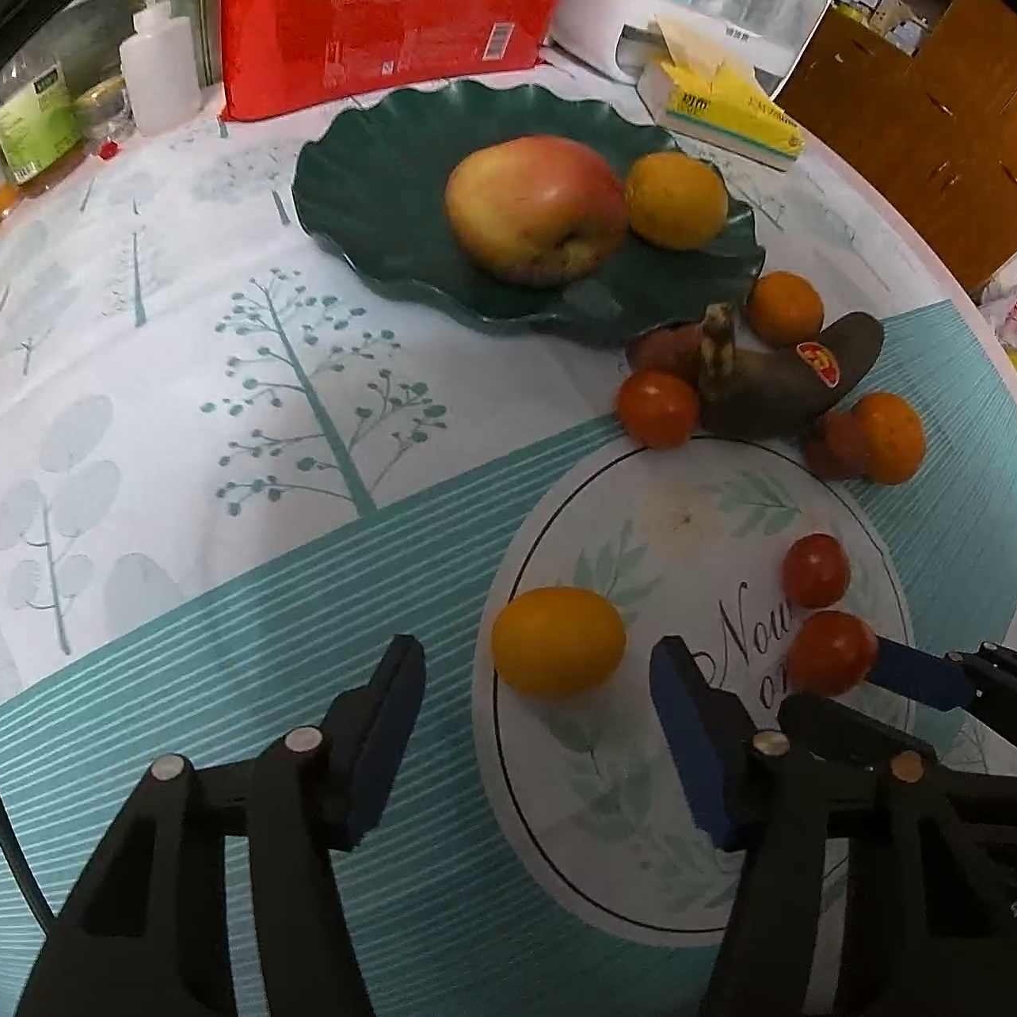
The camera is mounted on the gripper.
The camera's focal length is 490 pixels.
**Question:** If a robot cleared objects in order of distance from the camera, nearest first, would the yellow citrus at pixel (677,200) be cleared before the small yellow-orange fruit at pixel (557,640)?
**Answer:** no

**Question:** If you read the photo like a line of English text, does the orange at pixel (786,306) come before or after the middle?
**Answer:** after

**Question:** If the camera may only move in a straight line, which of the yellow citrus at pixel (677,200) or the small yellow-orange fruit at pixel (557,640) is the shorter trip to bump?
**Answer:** the small yellow-orange fruit

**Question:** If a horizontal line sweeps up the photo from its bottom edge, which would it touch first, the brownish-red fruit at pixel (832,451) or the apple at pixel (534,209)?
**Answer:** the brownish-red fruit

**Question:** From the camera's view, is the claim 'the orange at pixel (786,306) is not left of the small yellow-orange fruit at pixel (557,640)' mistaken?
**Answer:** no

